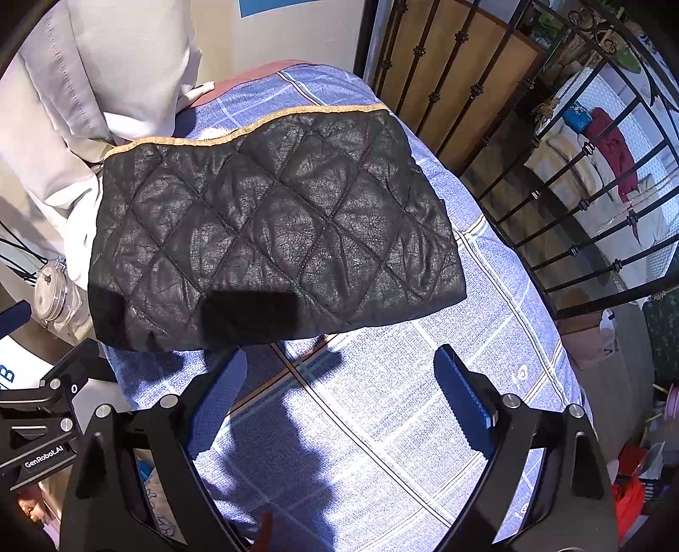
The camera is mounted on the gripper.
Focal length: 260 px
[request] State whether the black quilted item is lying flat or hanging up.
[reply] Lying flat
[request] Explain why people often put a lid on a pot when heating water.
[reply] A lid traps heat and steam, so the water boils sooner and uses less energy.
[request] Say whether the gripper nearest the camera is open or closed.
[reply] Open
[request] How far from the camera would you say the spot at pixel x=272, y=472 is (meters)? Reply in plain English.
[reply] It's roughly 0.265 m from the lens.
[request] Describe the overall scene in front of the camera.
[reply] A black quilted item with a tan edge lies on a surface covered by a blue checked cloth, with gripper jaws reaching in from the bottom of the view. Pale fabric hangs at the upper left, and a black metal railing runs along the right. Beyond the railing is a cluttered area with more fabric and other items.
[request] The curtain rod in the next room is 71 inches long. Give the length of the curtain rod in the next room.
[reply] 71 inches
